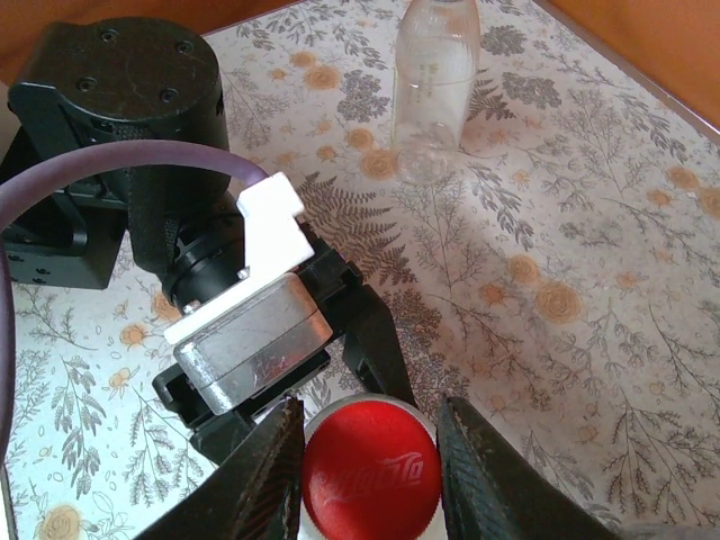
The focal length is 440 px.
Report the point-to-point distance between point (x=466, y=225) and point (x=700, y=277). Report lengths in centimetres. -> 20.8
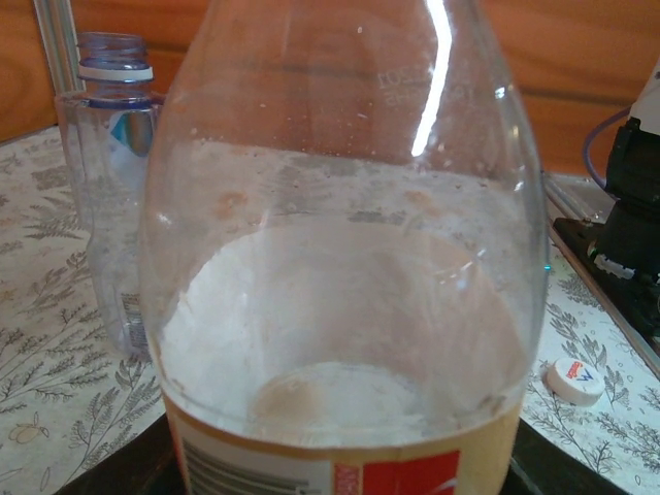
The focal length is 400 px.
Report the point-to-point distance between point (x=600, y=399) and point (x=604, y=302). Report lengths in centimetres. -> 13.0
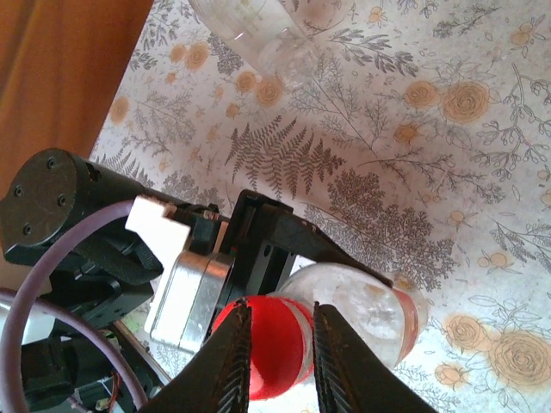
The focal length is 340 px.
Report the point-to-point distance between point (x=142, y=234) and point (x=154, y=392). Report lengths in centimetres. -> 38.3
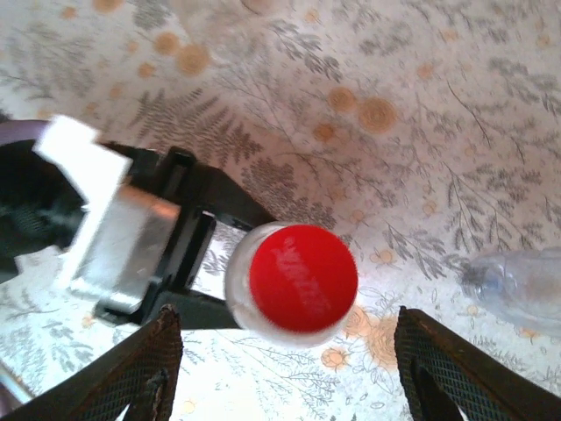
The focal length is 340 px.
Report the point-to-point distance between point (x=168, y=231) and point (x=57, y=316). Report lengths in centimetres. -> 32.0
